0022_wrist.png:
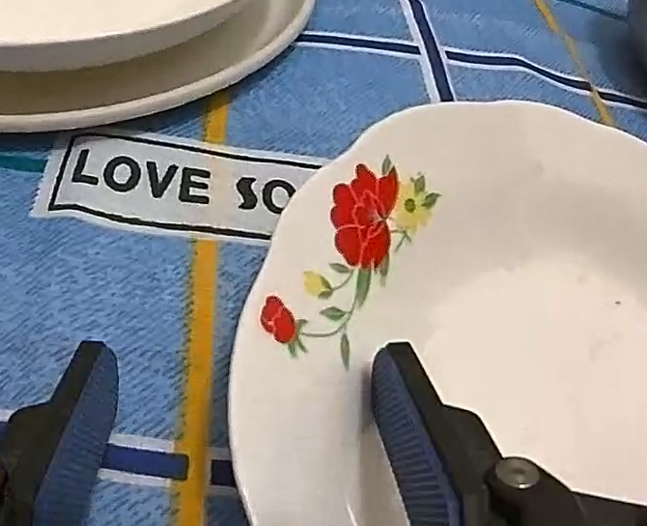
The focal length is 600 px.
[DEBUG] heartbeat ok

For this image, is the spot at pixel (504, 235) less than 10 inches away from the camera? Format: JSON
{"estimate": true}
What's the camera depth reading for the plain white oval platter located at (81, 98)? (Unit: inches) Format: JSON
{"estimate_in": 6.3}
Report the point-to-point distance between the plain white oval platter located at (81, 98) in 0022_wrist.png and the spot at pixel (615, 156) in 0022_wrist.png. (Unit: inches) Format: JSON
{"estimate_in": 6.4}
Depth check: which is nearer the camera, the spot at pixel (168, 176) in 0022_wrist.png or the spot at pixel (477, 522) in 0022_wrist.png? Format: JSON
{"estimate": "spot at pixel (477, 522) in 0022_wrist.png"}
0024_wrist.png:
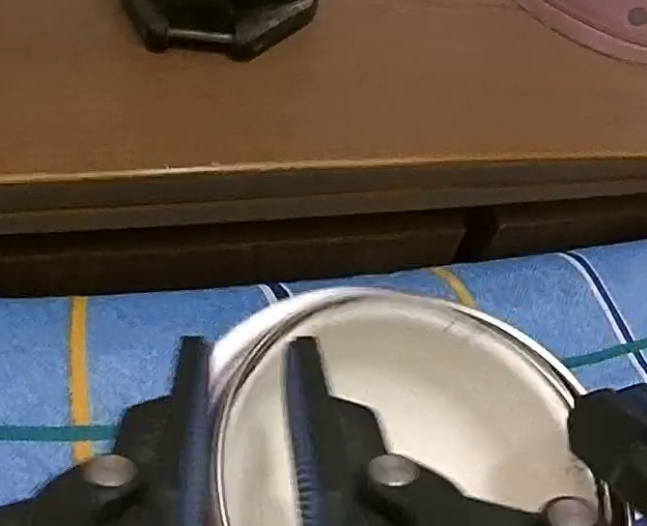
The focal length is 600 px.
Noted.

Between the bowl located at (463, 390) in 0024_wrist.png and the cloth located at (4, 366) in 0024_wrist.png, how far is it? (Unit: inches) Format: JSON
{"estimate_in": 6.1}
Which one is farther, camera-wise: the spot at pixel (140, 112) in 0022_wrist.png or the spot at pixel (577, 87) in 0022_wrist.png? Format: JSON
{"estimate": "spot at pixel (577, 87) in 0022_wrist.png"}
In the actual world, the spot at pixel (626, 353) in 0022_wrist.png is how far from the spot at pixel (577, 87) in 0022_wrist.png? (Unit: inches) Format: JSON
{"estimate_in": 4.9}
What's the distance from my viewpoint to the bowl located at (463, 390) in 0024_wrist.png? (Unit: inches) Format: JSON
{"estimate_in": 6.5}
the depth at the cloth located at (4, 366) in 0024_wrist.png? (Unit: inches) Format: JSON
{"estimate_in": 7.5}
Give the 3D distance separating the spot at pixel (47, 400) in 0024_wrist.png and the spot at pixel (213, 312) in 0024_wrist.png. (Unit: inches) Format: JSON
{"estimate_in": 2.8}
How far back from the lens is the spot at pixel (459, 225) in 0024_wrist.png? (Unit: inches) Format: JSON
{"estimate_in": 11.3}
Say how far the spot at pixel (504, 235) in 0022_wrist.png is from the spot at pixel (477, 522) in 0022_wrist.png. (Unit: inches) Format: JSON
{"estimate_in": 3.9}
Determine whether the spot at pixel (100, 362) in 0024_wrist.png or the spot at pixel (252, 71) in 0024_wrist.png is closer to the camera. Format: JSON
{"estimate": "spot at pixel (100, 362) in 0024_wrist.png"}
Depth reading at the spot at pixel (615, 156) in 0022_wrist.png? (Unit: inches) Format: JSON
{"estimate_in": 6.6}
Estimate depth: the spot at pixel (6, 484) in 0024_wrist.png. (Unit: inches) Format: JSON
{"estimate_in": 6.4}
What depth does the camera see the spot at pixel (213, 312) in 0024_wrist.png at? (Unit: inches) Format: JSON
{"estimate_in": 8.9}
